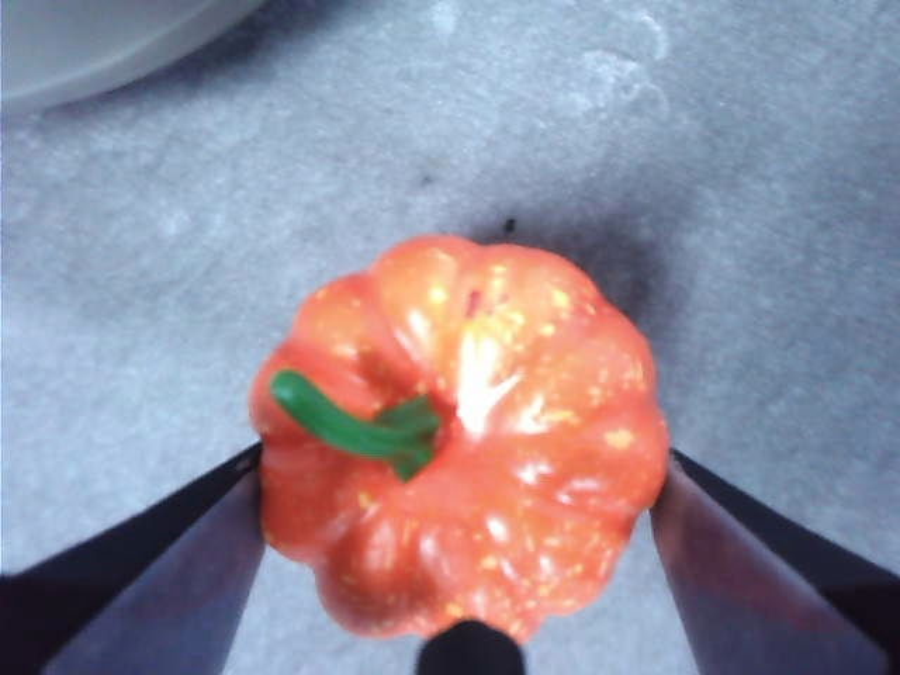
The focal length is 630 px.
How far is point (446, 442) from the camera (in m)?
0.101
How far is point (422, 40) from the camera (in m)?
0.164
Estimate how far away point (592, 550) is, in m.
0.090
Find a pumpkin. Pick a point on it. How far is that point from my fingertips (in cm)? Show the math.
Where the fingertips would meet: pixel (460, 457), depth: about 13.4 cm
Pumpkin: pixel (478, 438), depth: about 10.0 cm
Forward = object depth - fingertip depth = 10.0 - 13.4 = -3.4 cm
Right of the fingertips: about 0.3 cm
Down from the fingertips: about -1.0 cm
Straight-line distance = sqrt(forward^2 + right^2 + down^2) = sqrt((-3.4)^2 + 0.3^2 + (-1.0)^2) = 3.6 cm
